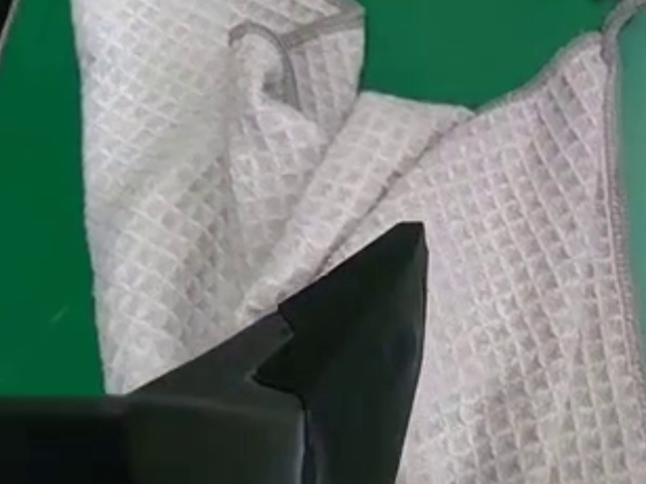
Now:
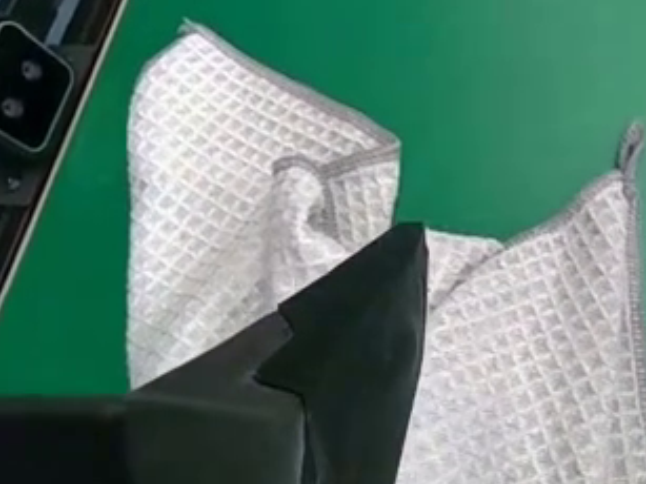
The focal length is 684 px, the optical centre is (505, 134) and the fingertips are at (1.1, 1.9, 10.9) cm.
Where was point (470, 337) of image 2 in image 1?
[438, 205]
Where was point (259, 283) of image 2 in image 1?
[220, 156]
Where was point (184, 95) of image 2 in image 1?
out of view
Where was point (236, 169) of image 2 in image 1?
[191, 42]
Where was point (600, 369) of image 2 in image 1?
[575, 234]
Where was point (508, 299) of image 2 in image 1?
[478, 166]
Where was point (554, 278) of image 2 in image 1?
[527, 145]
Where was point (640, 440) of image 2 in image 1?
[616, 305]
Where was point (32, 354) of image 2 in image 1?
out of view
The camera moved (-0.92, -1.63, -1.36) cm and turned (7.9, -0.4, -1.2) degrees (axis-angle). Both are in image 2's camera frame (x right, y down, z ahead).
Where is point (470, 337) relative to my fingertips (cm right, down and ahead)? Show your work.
Same point in image 1: (438, 205)
Lens distortion: small
With the camera's turn undone = (438, 205) rotated by (-7.9, 0.4, 1.2) degrees = (439, 301)
Parallax in y = 301 - 337 = -36 px
Pixels from centre = 301 - 134 = 167 px
Depth = (focal length * move down - pixels from centre * move ahead) / parallax = (684 * (-1.63) - 167 * (-1.36)) / (-36) = (-1114.92 - (-227.12)) / (-36) = -887.8 / (-36) = 24.7 cm
Right of the camera = (x - centre x) * depth / focal length = (470 - 505) * 24.7 / 684 = -1.3 cm
Down from the camera = (y - centre y) * depth / focal length = (337 - 134) * 24.7 / 684 = 7.3 cm
From the fingertips = (right, down, depth) - fingertips = (-1.3, 7.3, 24.7) - (1.1, 1.9, 10.9) = (-2.4, 5.4, 13.8) cm
Between the fingers? no
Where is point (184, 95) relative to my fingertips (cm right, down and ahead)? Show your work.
Same point in image 1: out of view, so can't triangulate
Depth ≈ 29.1 cm
Right of the camera = (x - centre x) * depth / focal length = (184 - 505) * 29.1 / 684 = -13.7 cm
Down from the camera = (y - centre y) * depth / focal length = (95 - 134) * 29.1 / 684 = -1.7 cm
From the fingertips = (right, down, depth) - fingertips = (-13.7, -1.7, 29.1) - (1.1, 1.9, 10.9) = (-14.8, -3.6, 18.2) cm
Between the fingers? no
